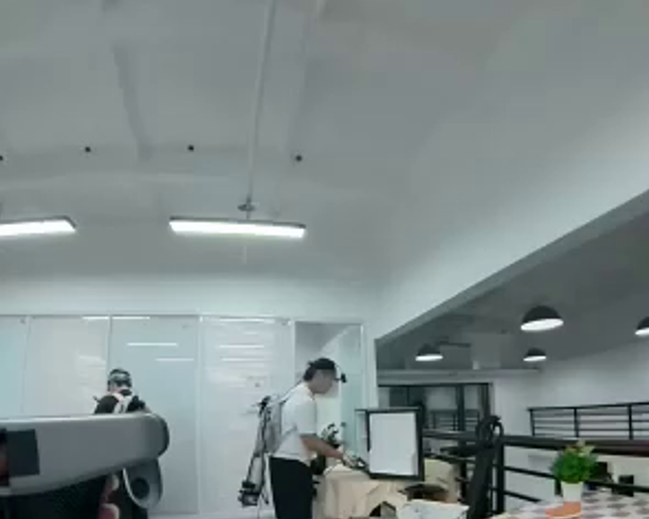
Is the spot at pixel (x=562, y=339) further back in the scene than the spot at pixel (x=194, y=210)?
yes
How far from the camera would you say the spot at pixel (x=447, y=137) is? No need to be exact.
3.1 meters
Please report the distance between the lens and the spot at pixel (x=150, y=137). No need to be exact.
3.2 meters
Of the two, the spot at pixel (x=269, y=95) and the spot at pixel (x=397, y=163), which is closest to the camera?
the spot at pixel (x=269, y=95)
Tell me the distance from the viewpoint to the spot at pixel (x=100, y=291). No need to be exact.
3.7 meters
